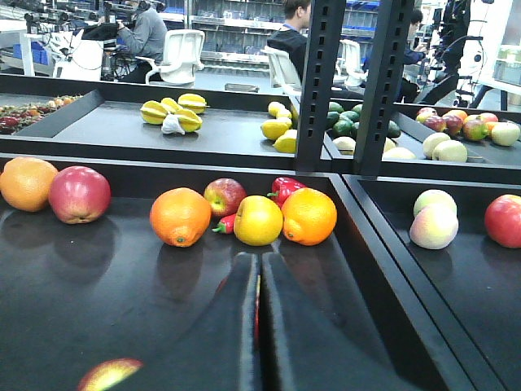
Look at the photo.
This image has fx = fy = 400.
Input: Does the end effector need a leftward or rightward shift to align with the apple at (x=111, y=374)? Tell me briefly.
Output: Left, as far as I can tell.
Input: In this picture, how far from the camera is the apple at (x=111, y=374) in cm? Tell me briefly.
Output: It's roughly 32.7 cm from the lens.
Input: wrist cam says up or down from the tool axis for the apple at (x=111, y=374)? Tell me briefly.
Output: Down, in the image.
